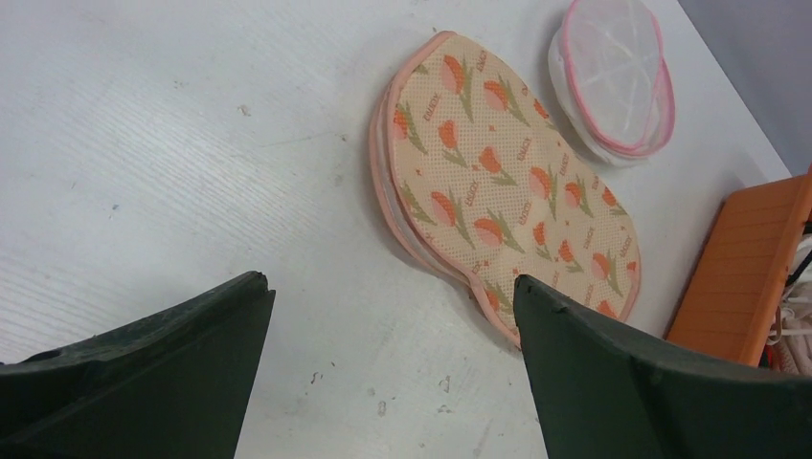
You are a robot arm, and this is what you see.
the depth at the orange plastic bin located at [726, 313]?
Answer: 424mm.
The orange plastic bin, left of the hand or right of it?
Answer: Right.
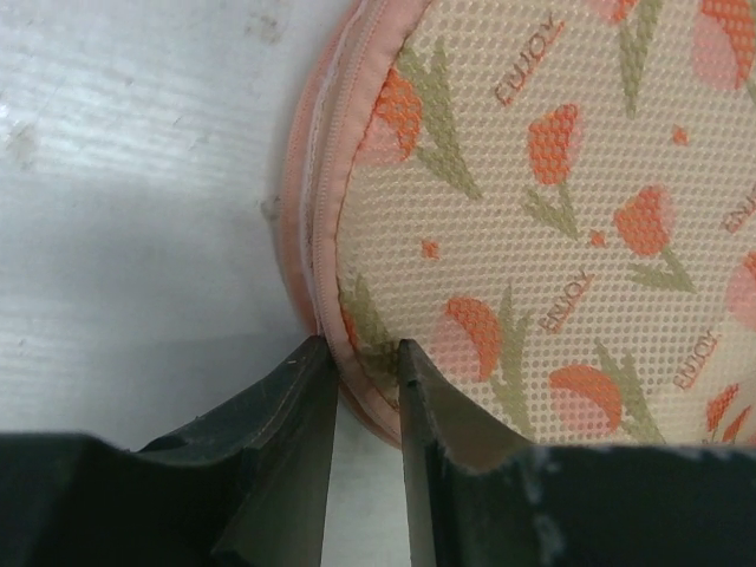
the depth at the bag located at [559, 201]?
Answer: 147mm.
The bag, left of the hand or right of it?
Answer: Right.
